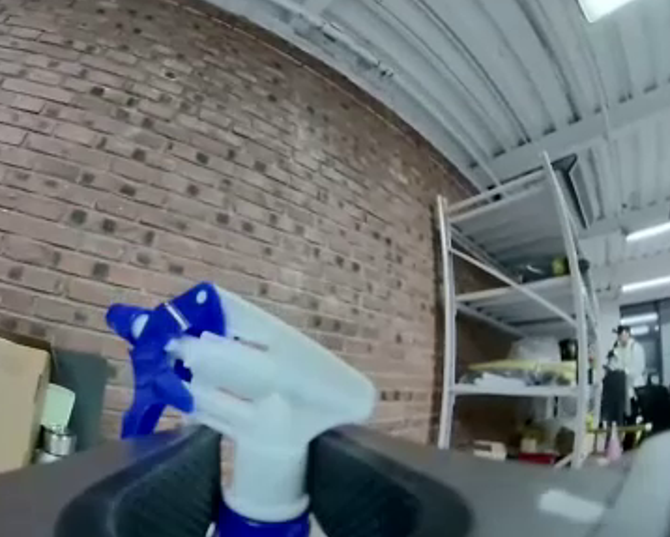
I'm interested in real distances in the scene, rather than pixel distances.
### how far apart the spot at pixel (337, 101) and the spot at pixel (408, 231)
0.698 m.

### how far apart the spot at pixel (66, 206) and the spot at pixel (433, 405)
1.594 m.

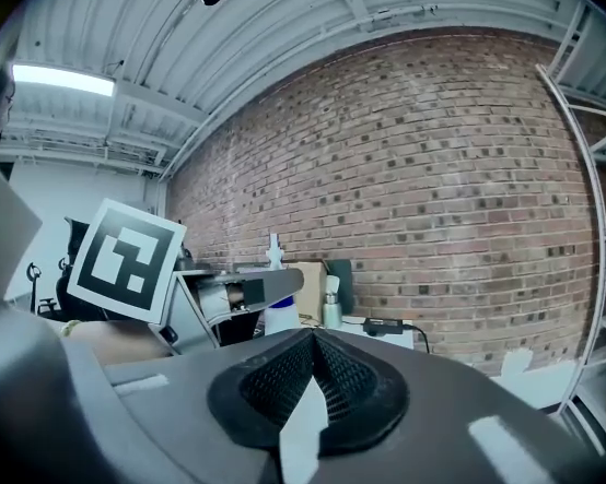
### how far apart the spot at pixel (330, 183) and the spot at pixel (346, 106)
0.476 m.

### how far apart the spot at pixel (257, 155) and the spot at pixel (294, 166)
0.376 m.

